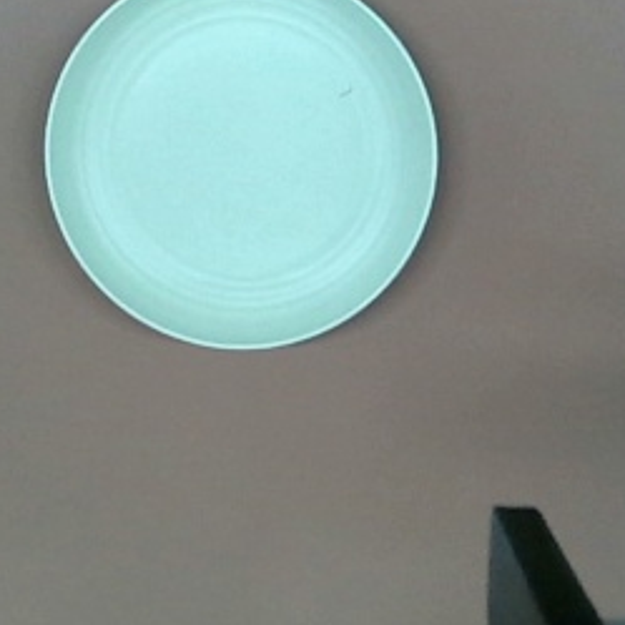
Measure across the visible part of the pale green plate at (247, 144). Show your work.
Real size ≈ 22.8 cm
Edge pixels: (46, 154), (435, 154)
Size in pixels = 435 − 46 = 389 px
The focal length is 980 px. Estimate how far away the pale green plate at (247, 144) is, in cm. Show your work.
Depth = focal length × real size ÷ size in pixels = 980 × 22.8 ÷ 389 = 57.4 cm
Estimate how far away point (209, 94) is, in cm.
57.4
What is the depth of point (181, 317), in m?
0.585
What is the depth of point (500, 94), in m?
0.568
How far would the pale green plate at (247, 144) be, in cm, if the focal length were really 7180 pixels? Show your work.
Depth = focal length × real size ÷ size in pixels = 7180 × 22.8 ÷ 389 = 420.8 cm
